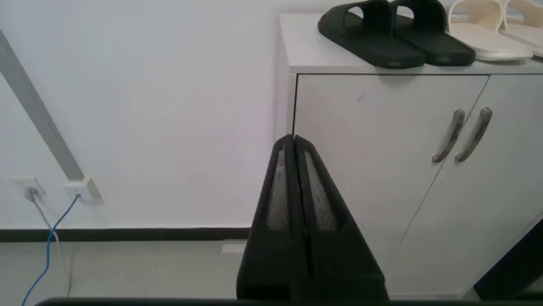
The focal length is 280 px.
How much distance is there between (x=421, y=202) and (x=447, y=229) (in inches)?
4.36

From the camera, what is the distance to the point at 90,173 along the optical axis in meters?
0.729

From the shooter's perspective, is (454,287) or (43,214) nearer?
(454,287)

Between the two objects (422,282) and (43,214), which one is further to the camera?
(43,214)

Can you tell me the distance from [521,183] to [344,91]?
0.364 metres

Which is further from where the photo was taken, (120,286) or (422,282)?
(120,286)

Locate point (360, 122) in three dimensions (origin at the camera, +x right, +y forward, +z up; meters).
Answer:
(0.114, 0.347, 0.040)

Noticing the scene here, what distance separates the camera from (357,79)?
0.309m

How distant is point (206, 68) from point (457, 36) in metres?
0.430

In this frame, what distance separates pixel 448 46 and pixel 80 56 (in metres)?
0.627

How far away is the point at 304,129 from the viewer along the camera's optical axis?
0.346 m

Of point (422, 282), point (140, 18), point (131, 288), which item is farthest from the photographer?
point (131, 288)

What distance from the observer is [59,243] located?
89.1cm

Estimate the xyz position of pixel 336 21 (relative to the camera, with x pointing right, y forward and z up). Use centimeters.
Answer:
(8.6, 35.0, 16.9)

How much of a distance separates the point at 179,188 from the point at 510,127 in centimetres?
71.6

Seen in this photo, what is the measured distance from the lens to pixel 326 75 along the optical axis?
30.3 cm

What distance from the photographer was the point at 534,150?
39.8cm

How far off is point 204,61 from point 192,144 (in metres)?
0.209

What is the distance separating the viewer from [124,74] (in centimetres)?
56.8

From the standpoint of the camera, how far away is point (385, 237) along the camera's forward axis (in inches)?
20.62

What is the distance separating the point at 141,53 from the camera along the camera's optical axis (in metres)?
0.545

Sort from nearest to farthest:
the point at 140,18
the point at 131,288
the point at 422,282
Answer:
the point at 140,18
the point at 422,282
the point at 131,288

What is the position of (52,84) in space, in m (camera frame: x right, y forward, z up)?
(-0.453, 0.575, 0.147)
